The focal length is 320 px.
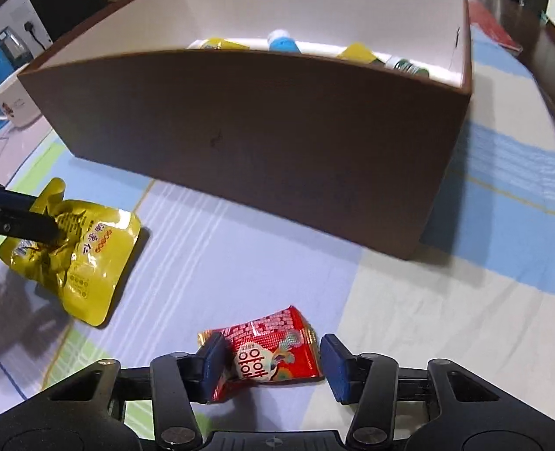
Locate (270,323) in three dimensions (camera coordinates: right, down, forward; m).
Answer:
(-0.004, 0.051, 0.167)

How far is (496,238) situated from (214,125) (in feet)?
0.65

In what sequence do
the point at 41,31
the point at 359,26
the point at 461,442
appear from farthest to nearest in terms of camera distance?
the point at 41,31 → the point at 359,26 → the point at 461,442

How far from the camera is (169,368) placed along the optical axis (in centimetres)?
8.4

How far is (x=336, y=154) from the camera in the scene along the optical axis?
15.2 centimetres

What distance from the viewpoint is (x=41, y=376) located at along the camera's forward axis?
0.589ft

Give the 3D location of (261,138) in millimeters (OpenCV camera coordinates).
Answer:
(-8, -45, 166)

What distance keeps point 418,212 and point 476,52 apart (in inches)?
14.07

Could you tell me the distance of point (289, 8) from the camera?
0.33m

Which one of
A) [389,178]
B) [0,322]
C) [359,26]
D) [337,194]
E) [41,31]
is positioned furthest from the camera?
[41,31]

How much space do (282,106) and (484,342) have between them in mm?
172

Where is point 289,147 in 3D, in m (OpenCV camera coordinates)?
(0.006, -0.039, 0.163)

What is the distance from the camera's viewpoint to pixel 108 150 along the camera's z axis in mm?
264

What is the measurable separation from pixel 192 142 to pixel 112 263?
0.10 meters

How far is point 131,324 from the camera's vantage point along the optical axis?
19.5 cm

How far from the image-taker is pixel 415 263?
19.4 centimetres

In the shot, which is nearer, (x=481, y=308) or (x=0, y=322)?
(x=481, y=308)

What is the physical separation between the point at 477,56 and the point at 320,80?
36.9cm

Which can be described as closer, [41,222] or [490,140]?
[41,222]

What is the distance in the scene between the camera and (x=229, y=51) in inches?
4.95

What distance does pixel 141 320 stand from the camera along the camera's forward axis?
0.20 metres

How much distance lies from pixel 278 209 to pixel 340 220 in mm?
45

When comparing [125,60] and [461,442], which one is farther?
[125,60]
